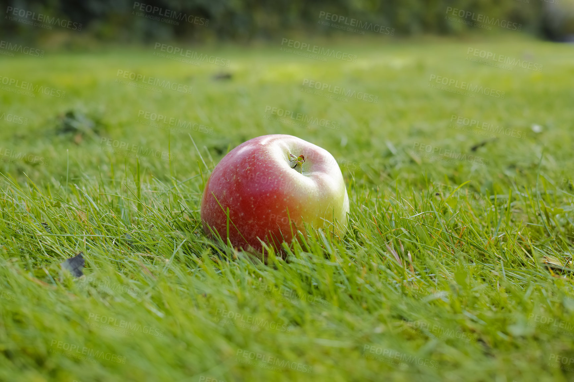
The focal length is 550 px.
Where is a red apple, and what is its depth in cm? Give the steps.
Position in the image: (274, 193)
Edge pixels: (202, 205), (342, 180)
Apparent size = √((342 - 202)² + (205 - 180)²) = 142 px
Real size ≈ 7.6 cm
Depth = focal length × real size / apparent size = 550 × 7.6 / 142 = 29.4 cm
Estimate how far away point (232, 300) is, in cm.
25.2
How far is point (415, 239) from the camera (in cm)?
30.6
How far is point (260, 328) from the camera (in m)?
0.235
